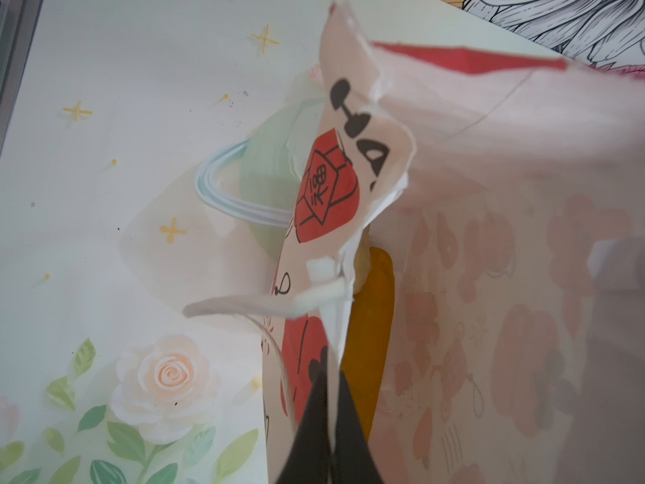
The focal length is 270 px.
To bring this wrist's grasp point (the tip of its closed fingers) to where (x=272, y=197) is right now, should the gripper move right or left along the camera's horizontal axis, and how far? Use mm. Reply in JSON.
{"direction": "left", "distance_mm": 58}

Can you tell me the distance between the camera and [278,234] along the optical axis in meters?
0.297

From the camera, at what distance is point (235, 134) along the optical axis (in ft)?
0.949

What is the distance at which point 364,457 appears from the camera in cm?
6.1

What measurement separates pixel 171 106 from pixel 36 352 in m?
0.249

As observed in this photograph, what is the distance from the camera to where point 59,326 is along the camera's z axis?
26.3 centimetres

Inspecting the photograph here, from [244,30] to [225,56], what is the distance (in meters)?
0.036

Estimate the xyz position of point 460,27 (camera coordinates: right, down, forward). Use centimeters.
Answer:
(18.0, -26.2, 33.9)

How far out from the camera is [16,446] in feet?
0.845

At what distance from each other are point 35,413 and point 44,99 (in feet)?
0.890

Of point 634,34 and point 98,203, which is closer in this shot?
point 98,203

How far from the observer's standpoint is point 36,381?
26.0 cm

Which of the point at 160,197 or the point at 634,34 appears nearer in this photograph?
the point at 160,197

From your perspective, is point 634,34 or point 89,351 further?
point 634,34

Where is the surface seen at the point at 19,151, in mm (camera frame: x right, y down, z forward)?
(-278, -79, 257)

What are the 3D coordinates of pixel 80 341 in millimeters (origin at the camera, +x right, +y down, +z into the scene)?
(-226, 87, 266)

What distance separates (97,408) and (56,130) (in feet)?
0.818

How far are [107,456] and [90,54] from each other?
14.26 inches

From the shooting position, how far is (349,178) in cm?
8.3

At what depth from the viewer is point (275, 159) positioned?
0.296 metres

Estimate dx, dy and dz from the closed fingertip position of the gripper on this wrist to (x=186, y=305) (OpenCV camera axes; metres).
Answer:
(-0.140, 0.011, 0.185)

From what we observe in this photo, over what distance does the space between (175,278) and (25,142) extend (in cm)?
17.6

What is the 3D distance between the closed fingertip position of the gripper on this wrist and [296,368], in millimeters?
17

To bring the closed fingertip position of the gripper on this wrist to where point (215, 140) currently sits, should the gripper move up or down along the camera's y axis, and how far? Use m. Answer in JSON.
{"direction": "up", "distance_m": 0.147}

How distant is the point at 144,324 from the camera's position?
275 millimetres
